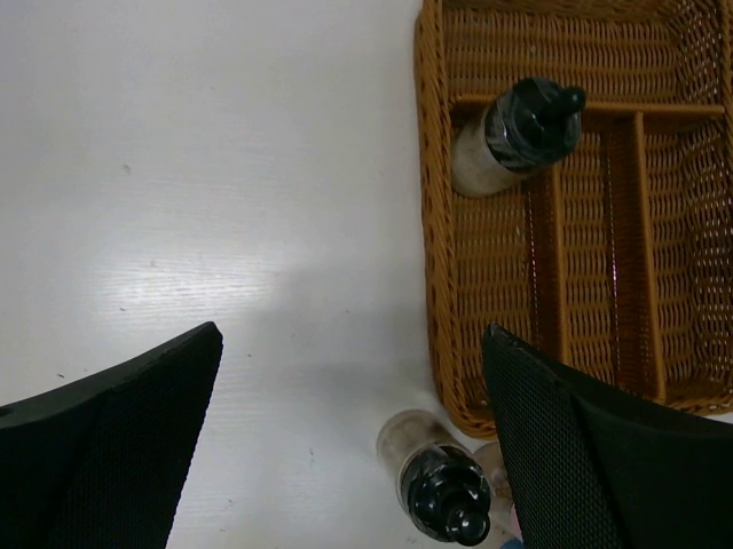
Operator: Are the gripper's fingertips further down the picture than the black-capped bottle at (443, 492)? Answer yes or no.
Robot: No.
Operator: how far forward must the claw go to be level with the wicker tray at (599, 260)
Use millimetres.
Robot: About 207 mm.
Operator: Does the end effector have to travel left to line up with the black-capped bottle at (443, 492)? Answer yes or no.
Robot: No.
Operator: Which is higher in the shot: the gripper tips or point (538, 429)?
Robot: The gripper tips.
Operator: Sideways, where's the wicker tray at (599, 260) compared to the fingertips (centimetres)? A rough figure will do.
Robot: 23 cm right.
